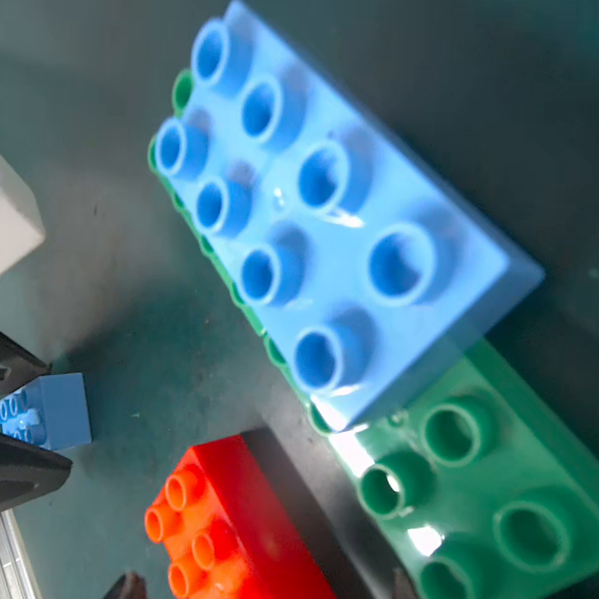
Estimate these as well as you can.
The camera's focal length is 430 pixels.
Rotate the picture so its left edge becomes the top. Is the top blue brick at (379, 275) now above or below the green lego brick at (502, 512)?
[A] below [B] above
B
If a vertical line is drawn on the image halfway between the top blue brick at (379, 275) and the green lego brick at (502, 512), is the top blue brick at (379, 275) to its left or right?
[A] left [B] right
A
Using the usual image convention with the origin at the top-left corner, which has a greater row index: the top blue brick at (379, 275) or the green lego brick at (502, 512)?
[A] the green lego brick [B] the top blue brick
A
